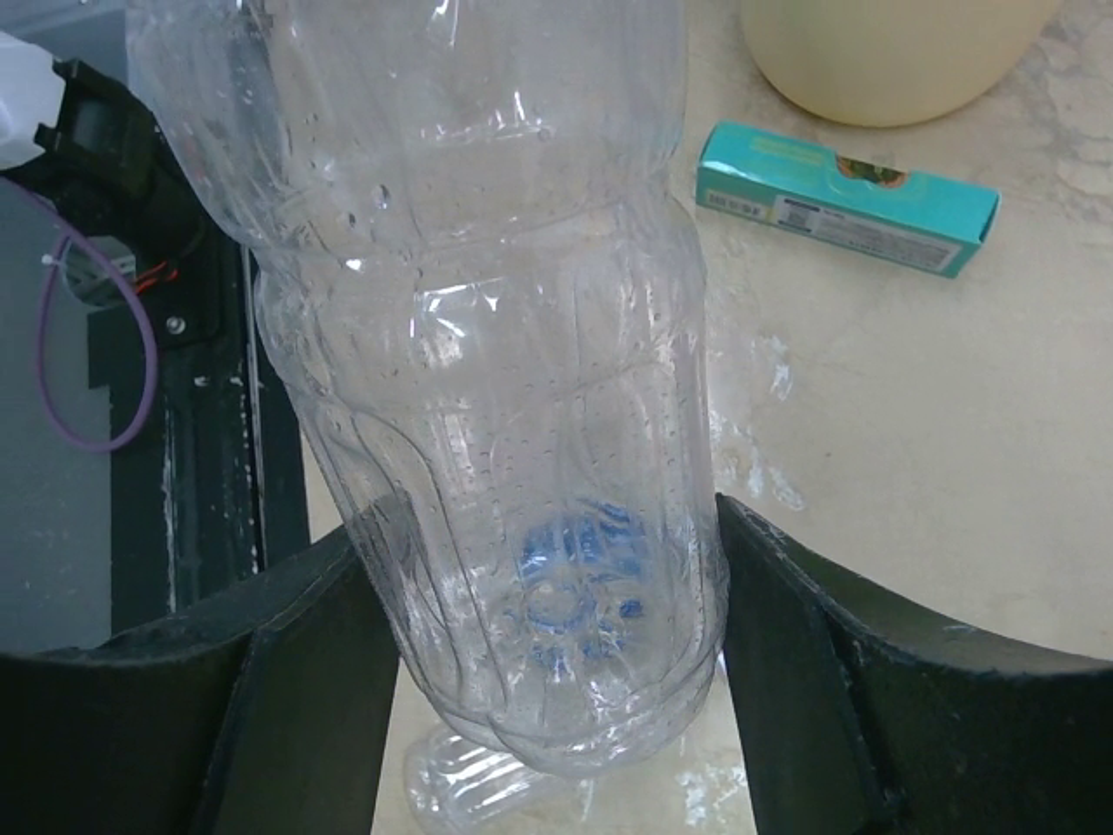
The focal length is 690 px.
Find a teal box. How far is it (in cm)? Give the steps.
Pixel: (913, 218)
Endpoints: (699, 163), (985, 237)
Span in the image = √((985 - 699)² + (237 - 163)²) = 295 px
Actual span ≈ 18.5 cm
Depth = focal length × actual span / span in the image = 690 × 18.5 / 295 = 43.3 cm
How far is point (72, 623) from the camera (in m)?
0.489
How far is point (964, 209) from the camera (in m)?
0.425
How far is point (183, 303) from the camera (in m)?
0.531
